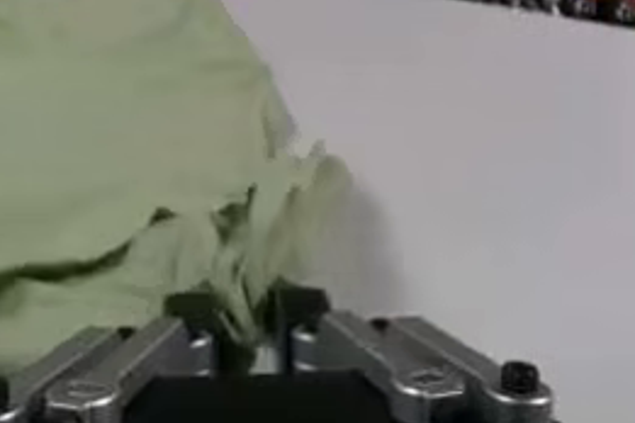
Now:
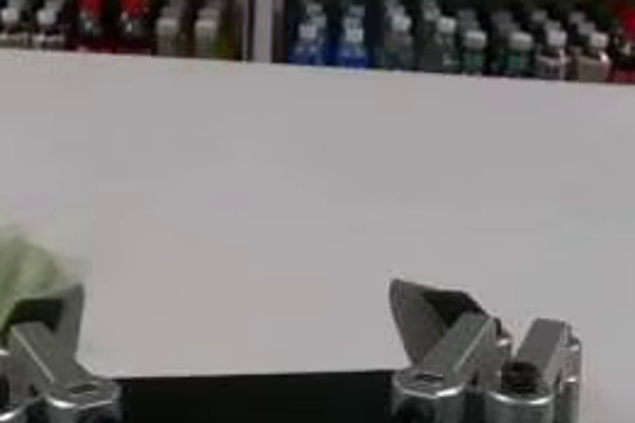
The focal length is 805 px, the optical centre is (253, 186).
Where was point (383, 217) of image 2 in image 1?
[289, 88]
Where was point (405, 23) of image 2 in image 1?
out of view
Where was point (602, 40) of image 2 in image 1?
out of view
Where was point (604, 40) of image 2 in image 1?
out of view
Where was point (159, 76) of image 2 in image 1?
out of view
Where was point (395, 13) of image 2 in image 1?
out of view
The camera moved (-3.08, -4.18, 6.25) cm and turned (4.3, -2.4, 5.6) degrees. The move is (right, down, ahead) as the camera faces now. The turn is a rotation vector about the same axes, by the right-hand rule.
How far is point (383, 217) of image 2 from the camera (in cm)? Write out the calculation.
Match in image 1: (289, 88)
Lens distortion: small
Corrected for the turn = (289, 88) rotated by (-4.3, 2.4, -5.6) degrees = (316, 144)
Shift in y = 144 - 217 = -73 px
Pixels from centre = 144 - 186 = -42 px
Depth = (focal length * move down - pixels from centre * move ahead) / shift = (805 * (-4.18) - (-42) * 6.25) / (-73) = (-3364.9 - (-262.5)) / (-73) = -3102.4 / (-73) = 42.5 cm
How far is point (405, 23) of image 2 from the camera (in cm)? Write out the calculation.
Match in image 1: out of view, so can't triangulate
Depth: about 141.1 cm
